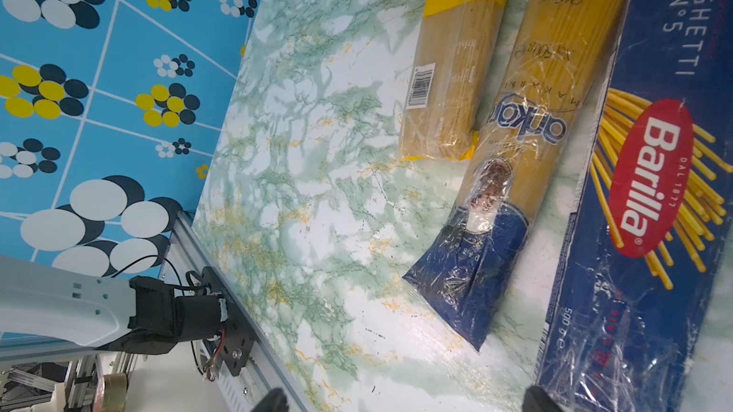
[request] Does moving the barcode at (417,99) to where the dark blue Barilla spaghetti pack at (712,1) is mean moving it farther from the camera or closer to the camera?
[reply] closer
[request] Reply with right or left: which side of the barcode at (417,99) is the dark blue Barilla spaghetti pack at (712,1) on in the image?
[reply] right
